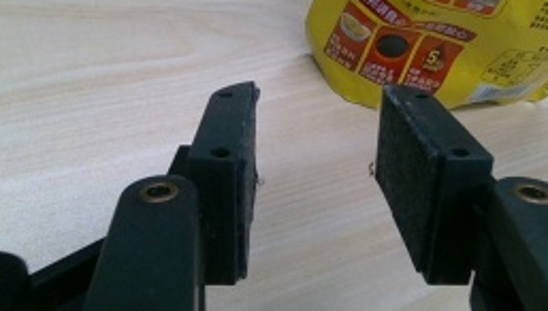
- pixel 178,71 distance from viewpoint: 0.188 m
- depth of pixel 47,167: 0.153 m
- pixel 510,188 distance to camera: 0.074 m
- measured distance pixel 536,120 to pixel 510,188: 0.180 m
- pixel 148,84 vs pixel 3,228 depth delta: 0.042 m
